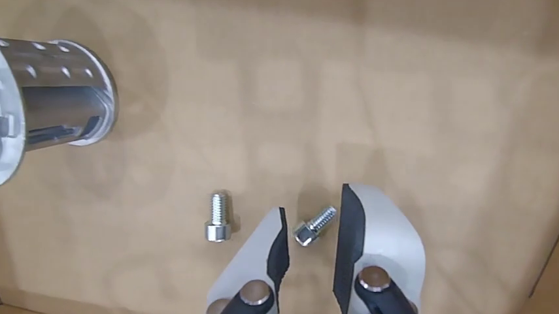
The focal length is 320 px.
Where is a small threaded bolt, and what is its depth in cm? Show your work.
Location: (307, 232)
Endpoints: (297, 242), (332, 207)
Span in pixels = √((332 − 297)² + (242 − 207)²) = 49 px
Actual span ≈ 2.2 cm
Distance from the camera = focal length × actual span ÷ span in pixels = 320 × 2.2 ÷ 49 = 14.4 cm
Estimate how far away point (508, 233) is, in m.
0.140
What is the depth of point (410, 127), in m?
0.128
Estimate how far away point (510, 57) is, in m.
0.115
